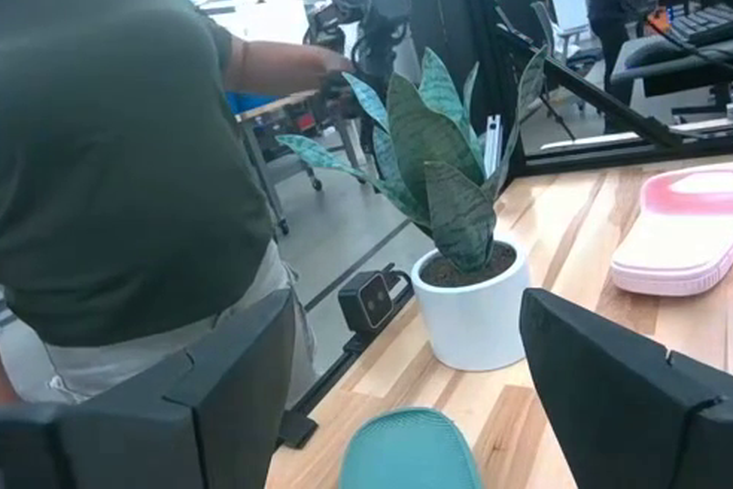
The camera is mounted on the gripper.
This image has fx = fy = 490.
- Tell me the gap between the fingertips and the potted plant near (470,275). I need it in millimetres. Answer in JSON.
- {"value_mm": 289}
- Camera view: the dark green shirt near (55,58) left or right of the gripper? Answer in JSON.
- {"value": "left"}
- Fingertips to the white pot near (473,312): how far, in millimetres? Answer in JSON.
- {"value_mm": 265}
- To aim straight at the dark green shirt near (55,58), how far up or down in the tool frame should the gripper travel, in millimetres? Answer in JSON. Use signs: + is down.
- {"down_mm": -43}
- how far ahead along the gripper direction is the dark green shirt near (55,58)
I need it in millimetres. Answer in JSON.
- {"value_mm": 339}
